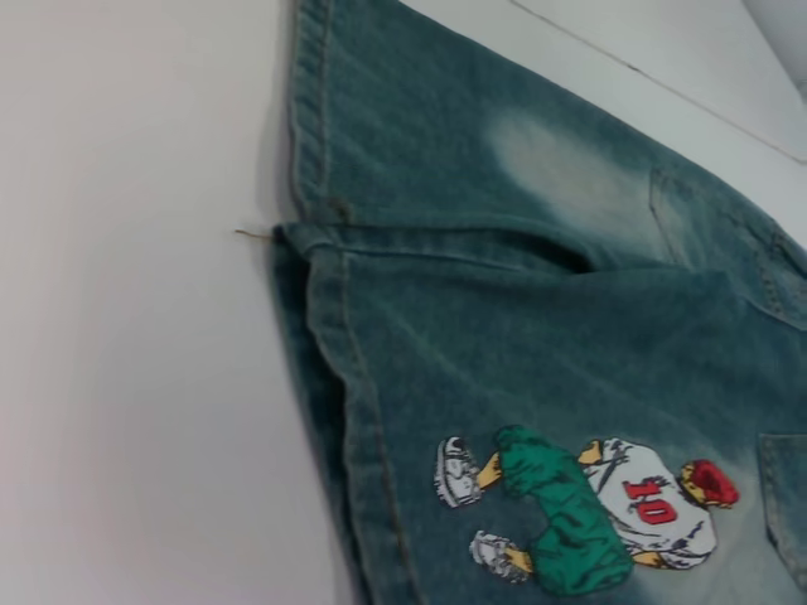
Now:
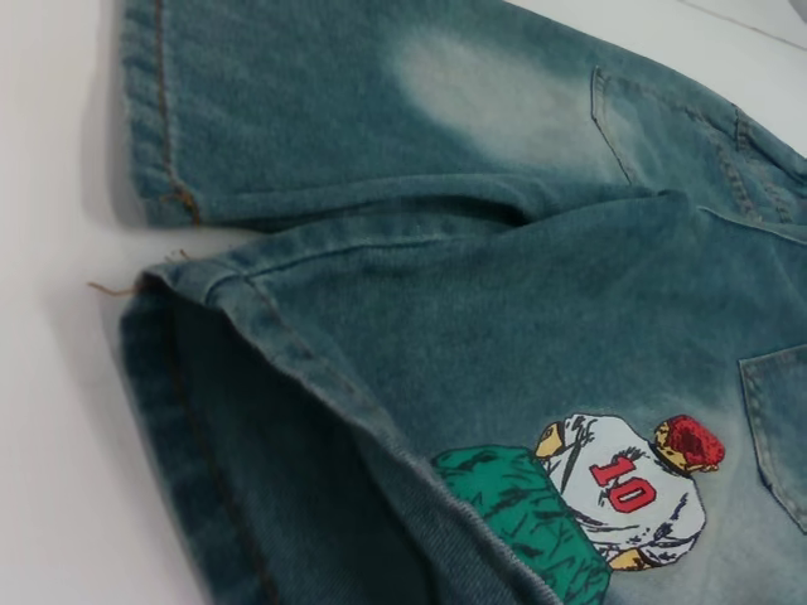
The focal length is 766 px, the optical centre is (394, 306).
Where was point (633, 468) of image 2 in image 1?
[659, 492]
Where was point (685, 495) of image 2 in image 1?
[701, 522]
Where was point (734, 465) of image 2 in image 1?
[745, 509]
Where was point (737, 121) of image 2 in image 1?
[774, 234]
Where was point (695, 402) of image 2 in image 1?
[717, 455]
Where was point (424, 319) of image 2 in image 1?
[501, 334]
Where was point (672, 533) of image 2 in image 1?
[688, 548]
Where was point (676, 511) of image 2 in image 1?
[692, 532]
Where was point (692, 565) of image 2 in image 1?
[702, 576]
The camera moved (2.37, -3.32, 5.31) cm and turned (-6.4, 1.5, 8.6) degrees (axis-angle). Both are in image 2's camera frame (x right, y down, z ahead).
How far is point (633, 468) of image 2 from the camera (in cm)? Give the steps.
Match in image 1: (659, 492)
Lens distortion: small
Without the rotation = (659, 492) rotated by (6.4, -1.5, -8.6) degrees = (650, 364)
Shift in y = 364 - 468 = -104 px
Pixels from centre = 364 - 306 = 58 px
Depth = (focal length × move down - pixels from centre × move ahead) / shift = (766 × (-3.32) - 58 × 5.31) / (-104) = (-2543.12 - 307.98) / (-104) = -2851.1 / (-104) = 27.4 cm
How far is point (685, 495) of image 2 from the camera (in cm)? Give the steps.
Match in image 1: (701, 522)
Lens distortion: small
Without the rotation = (701, 522) rotated by (6.4, -1.5, -8.6) degrees = (693, 386)
Shift in y = 386 - 495 = -109 px
Pixels from centre = 386 - 306 = 80 px
Depth = (focal length × move down - pixels from centre × move ahead) / shift = (766 × (-3.32) - 80 × 5.31) / (-109) = (-2543.12 - 424.8) / (-109) = -2967.92 / (-109) = 27.2 cm
